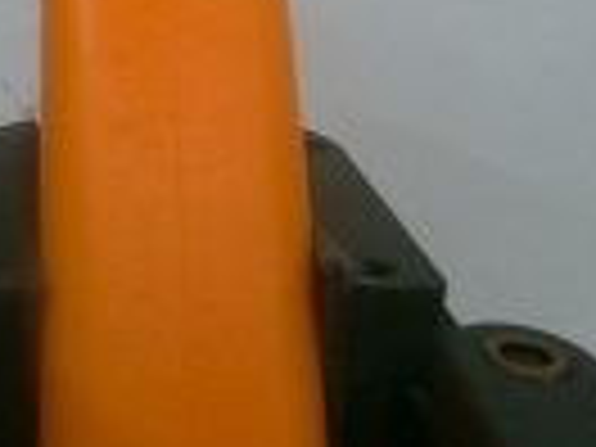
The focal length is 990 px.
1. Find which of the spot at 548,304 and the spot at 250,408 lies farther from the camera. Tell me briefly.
The spot at 548,304 is further away.
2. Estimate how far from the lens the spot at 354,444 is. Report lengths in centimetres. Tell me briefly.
I'd estimate 8.3 cm.
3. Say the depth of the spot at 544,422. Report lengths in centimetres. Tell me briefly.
About 7.1 cm from the camera.
